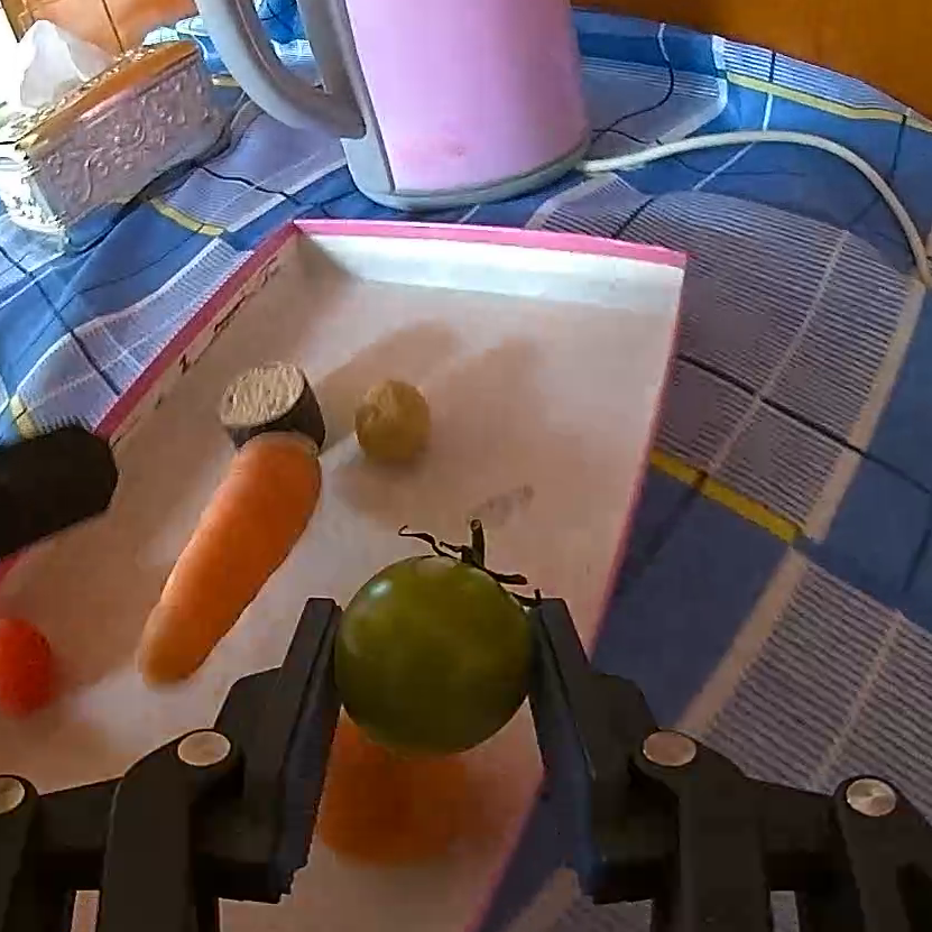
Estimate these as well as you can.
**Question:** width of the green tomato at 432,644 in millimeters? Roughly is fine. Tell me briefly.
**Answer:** Maybe 30 millimeters.

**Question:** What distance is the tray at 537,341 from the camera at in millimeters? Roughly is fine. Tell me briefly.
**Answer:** Its depth is about 262 millimeters.

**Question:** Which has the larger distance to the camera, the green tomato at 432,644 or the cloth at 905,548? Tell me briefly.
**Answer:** The cloth is the farther one.

